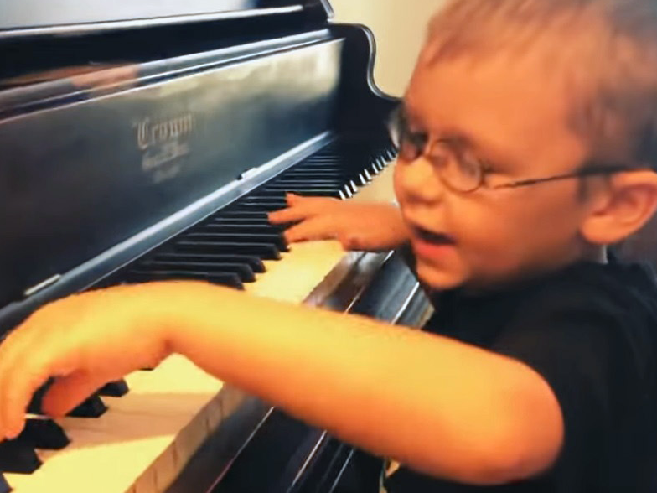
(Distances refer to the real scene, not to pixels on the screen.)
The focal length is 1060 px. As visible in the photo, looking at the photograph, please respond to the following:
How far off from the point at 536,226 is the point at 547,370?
0.17 m

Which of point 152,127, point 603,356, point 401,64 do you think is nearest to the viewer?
point 603,356

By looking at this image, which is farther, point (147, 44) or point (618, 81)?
point (147, 44)

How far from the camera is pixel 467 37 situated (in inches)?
30.2

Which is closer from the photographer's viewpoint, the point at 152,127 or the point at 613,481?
the point at 613,481

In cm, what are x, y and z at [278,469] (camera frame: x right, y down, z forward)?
(-5, 20, 96)

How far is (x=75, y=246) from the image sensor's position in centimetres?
101

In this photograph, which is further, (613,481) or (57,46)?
(57,46)

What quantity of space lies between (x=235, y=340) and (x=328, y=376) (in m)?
0.07

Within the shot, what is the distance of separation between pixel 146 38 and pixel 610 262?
0.78 m

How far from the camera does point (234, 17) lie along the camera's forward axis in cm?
156

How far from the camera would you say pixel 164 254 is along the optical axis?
112cm

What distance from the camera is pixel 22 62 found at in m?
1.13

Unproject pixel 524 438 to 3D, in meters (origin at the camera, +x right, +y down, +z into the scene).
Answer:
(0.12, 0.12, 0.65)

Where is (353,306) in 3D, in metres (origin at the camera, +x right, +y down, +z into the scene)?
(0.03, 0.07, 1.20)

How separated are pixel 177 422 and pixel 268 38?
1.09 metres

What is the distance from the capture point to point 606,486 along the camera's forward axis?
2.69 ft

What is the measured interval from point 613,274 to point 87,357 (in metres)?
0.42

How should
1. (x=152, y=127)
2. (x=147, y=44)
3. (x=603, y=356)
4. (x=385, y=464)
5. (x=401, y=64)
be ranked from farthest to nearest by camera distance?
(x=401, y=64) → (x=147, y=44) → (x=152, y=127) → (x=385, y=464) → (x=603, y=356)

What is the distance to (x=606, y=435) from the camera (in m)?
0.77

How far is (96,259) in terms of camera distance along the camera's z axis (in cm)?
105

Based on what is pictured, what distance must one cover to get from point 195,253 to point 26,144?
27cm

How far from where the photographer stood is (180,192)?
1.26 meters
